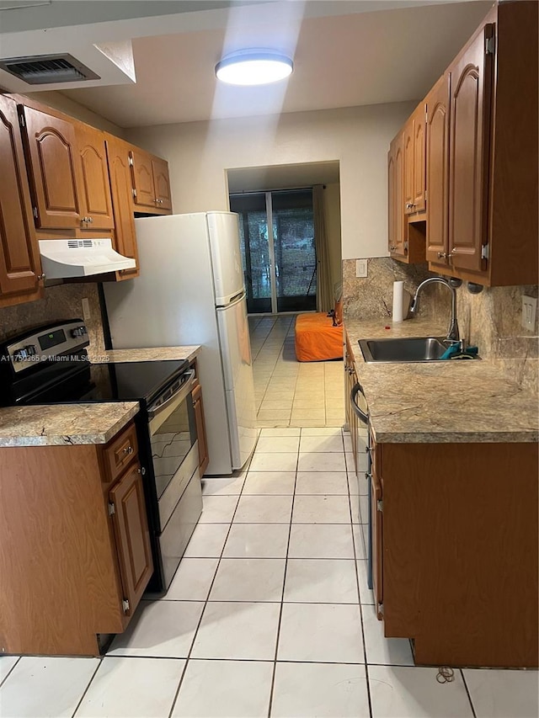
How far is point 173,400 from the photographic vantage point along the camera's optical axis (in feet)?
7.68

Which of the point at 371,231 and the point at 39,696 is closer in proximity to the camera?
the point at 39,696

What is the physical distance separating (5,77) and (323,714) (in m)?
2.52

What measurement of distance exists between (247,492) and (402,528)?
1493 mm

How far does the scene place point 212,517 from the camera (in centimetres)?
271

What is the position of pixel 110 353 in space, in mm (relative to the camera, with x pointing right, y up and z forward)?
(-986, 31, 2996)

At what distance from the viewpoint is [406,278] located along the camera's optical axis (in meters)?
3.48

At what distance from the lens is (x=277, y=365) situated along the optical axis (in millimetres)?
5895

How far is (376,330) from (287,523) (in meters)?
1.33

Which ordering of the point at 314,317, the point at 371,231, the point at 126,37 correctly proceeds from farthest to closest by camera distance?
the point at 314,317, the point at 371,231, the point at 126,37

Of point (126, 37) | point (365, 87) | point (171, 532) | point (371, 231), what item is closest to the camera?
point (126, 37)

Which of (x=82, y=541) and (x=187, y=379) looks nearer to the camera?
(x=82, y=541)

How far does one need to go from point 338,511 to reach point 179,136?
2.77 metres

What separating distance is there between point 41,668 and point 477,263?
2108mm

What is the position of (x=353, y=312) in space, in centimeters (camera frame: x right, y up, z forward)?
(62, 34, 355)

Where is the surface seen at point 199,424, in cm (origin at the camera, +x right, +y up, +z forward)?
(-43, -40, 297)

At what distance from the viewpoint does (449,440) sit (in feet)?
4.91

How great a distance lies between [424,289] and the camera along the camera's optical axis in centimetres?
347

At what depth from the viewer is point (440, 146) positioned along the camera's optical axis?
1929 millimetres

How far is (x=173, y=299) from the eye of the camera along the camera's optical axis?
116 inches

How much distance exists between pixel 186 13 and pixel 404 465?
1.50 meters

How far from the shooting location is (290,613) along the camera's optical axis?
1.97 meters

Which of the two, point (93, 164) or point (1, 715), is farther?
point (93, 164)
